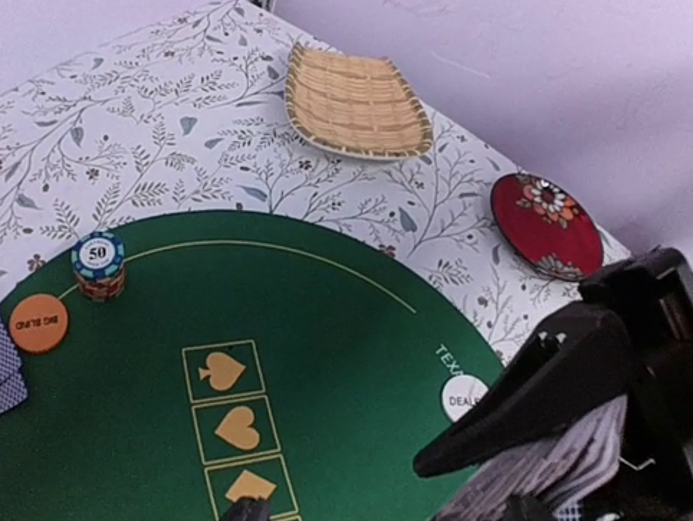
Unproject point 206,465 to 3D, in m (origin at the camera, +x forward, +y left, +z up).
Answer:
(0.303, 0.097, -0.137)

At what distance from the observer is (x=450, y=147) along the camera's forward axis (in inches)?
23.18

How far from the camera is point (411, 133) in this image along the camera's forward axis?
0.541 meters

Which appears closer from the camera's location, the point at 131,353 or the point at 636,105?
the point at 131,353

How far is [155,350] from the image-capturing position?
34.0 cm

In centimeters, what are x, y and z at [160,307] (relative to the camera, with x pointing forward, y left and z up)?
(36.1, 14.5, -3.5)

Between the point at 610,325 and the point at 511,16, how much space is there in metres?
0.570

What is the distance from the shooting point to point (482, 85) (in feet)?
2.102

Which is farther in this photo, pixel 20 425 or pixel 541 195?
pixel 541 195

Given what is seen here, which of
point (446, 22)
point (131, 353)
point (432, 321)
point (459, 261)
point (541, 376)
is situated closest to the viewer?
point (541, 376)

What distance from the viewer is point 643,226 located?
61.5 centimetres

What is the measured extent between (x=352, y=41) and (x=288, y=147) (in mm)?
311

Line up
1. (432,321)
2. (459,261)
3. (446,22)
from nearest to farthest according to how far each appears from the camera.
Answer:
(432,321) < (459,261) < (446,22)

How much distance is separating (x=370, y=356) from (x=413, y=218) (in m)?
0.169

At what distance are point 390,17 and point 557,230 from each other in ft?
1.268

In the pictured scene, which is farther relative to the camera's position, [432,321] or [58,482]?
[432,321]

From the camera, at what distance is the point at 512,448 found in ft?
0.422

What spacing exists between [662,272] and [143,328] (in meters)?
0.337

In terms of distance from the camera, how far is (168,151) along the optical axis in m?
0.458

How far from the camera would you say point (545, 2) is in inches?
20.52

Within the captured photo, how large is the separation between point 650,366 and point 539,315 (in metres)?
0.369

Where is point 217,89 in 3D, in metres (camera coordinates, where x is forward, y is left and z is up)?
(0.533, 0.151, 0.197)

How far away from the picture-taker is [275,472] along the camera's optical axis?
313mm
